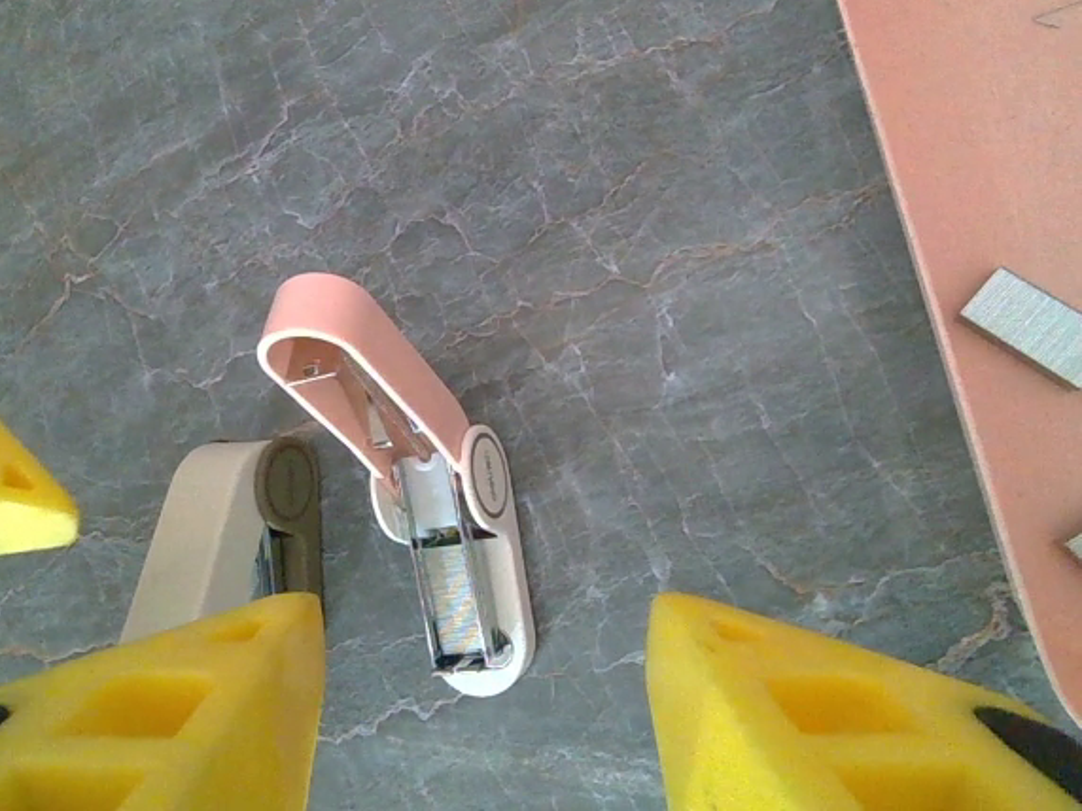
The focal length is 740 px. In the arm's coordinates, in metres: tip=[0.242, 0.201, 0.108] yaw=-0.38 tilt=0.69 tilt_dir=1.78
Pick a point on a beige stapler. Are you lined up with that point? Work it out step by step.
Beige stapler: at (229, 537)
Spot straight below the gripper: (651, 533)
Offset right in the picture ≈ -0.097 m
Offset up in the picture ≈ -0.002 m
Picture right, in the arm's axes = (cos(yaw), sin(yaw)) = (cos(-0.38), sin(-0.38)) = (0.929, -0.371)
Picture up, in the arm's axes = (-sin(yaw), cos(yaw)) = (0.371, 0.929)
Move = offset right × picture right + offset up × picture up = -0.097 × (0.929, -0.371) + (-0.002) × (0.371, 0.929) = (-0.091, 0.034) m
New position = tip + move = (0.242, 0.201) + (-0.091, 0.034) = (0.151, 0.235) m
Length of the move = √((-0.091)² + 0.034²) = 0.097 m
Lined up (within 0.02 m)? 0.097 ≥ 0.02, so no
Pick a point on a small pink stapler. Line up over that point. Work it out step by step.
Small pink stapler: at (403, 452)
Spot straight below the gripper: (651, 533)
Offset right in the picture ≈ -0.053 m
Offset up in the picture ≈ 0.020 m
Picture right, in the arm's axes = (cos(yaw), sin(yaw)) = (cos(-0.38), sin(-0.38)) = (0.929, -0.371)
Picture up, in the arm's axes = (-sin(yaw), cos(yaw)) = (0.371, 0.929)
Move = offset right × picture right + offset up × picture up = -0.053 × (0.929, -0.371) + 0.020 × (0.371, 0.929) = (-0.042, 0.038) m
New position = tip + move = (0.242, 0.201) + (-0.042, 0.038) = (0.200, 0.239) m
Length of the move = √((-0.042)² + 0.038²) = 0.057 m
Lined up before moving (within 0.02 m)? 0.057 ≥ 0.02, so no
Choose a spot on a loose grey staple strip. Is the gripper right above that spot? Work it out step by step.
Loose grey staple strip: at (1024, 320)
Spot straight below the gripper: (651, 533)
Offset right in the picture ≈ 0.077 m
Offset up in the picture ≈ 0.046 m
Picture right, in the arm's axes = (cos(yaw), sin(yaw)) = (cos(-0.38), sin(-0.38)) = (0.929, -0.371)
Picture up, in the arm's axes = (-sin(yaw), cos(yaw)) = (0.371, 0.929)
Move = offset right × picture right + offset up × picture up = 0.077 × (0.929, -0.371) + 0.046 × (0.371, 0.929) = (0.089, 0.014) m
New position = tip + move = (0.242, 0.201) + (0.089, 0.014) = (0.331, 0.215) m
Length of the move = √(0.089² + 0.014²) = 0.090 m
Lined up (within 0.02 m)? 0.090 ≥ 0.02, so no
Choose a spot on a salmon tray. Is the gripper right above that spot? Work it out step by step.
Salmon tray: at (931, 133)
Spot straight below the gripper: (651, 533)
Offset right in the picture ≈ 0.065 m
Offset up in the picture ≈ 0.088 m
Picture right, in the arm's axes = (cos(yaw), sin(yaw)) = (cos(-0.38), sin(-0.38)) = (0.929, -0.371)
Picture up, in the arm's axes = (-sin(yaw), cos(yaw)) = (0.371, 0.929)
Move = offset right × picture right + offset up × picture up = 0.065 × (0.929, -0.371) + 0.088 × (0.371, 0.929) = (0.093, 0.058) m
New position = tip + move = (0.242, 0.201) + (0.093, 0.058) = (0.335, 0.259) m
Length of the move = √(0.093² + 0.058²) = 0.110 m
Lined up (within 0.02 m)? 0.110 ≥ 0.02, so no
